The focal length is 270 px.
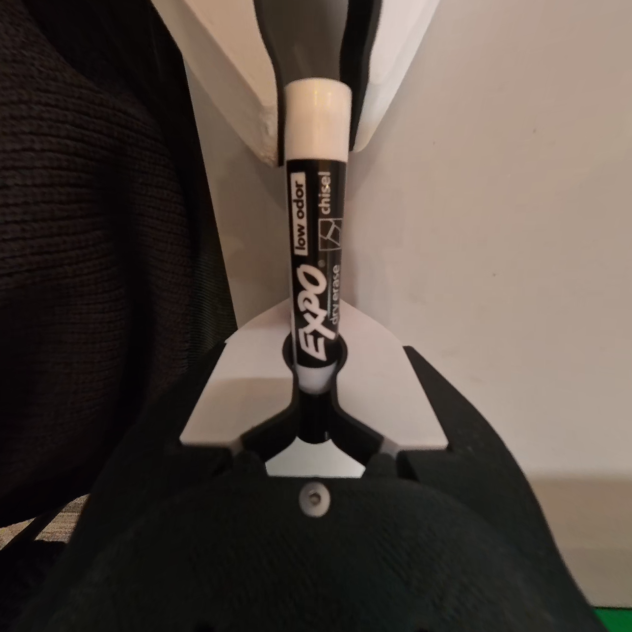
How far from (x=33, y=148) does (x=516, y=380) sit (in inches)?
10.18

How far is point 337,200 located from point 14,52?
0.149 meters

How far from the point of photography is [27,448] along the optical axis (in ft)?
0.456

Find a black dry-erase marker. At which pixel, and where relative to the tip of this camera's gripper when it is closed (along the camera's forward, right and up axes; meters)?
(314, 222), offset (-0.072, 0.000, 0.019)

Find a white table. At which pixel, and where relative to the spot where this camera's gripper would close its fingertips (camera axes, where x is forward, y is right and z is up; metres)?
(479, 239), offset (-0.012, 0.083, 0.032)

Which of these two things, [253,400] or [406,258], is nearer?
[253,400]

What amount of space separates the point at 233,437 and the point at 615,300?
0.193 meters

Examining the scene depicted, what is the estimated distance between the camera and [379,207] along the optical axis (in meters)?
0.133

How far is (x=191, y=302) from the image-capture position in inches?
7.19

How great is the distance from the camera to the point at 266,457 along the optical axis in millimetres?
73

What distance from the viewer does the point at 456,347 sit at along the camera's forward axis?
15.3 centimetres

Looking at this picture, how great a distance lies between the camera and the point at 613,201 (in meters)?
0.123

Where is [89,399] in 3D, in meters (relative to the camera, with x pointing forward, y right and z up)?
(0.152, -0.130, -0.048)

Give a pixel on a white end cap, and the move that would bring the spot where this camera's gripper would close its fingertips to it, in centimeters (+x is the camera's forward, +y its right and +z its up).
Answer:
[318,123], offset (-8.1, 0.1, 4.0)

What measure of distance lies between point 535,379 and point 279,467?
175 millimetres

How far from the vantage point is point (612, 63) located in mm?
108

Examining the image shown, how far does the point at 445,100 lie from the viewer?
0.383 ft

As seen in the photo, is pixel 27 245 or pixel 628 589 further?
pixel 628 589

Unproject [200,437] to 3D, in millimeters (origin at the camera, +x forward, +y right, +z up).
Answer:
(65, -28, -30)

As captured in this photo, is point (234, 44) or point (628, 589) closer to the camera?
point (234, 44)
